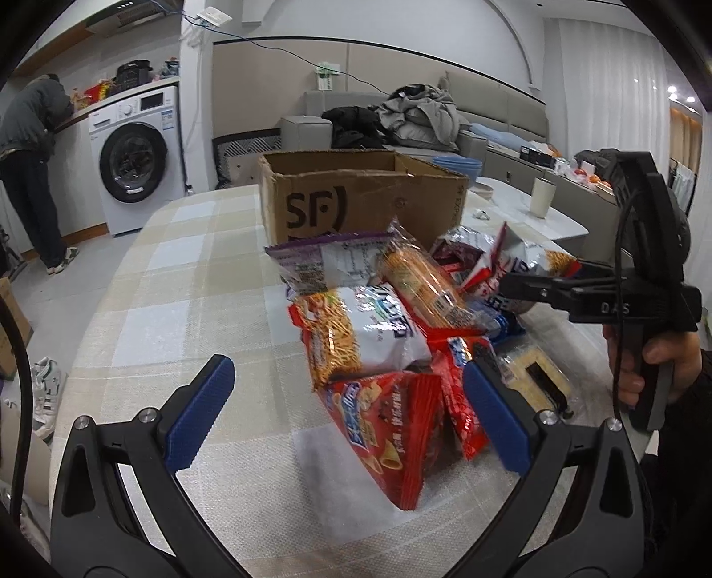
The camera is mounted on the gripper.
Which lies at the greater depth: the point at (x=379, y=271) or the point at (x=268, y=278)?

the point at (x=268, y=278)

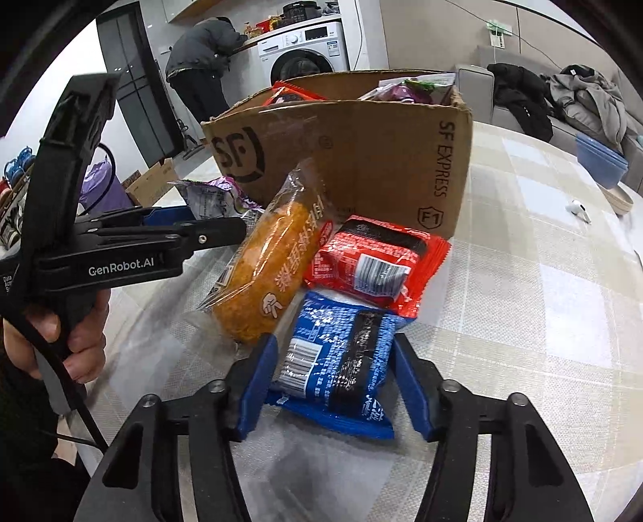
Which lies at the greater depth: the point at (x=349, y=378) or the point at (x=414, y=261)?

the point at (x=414, y=261)

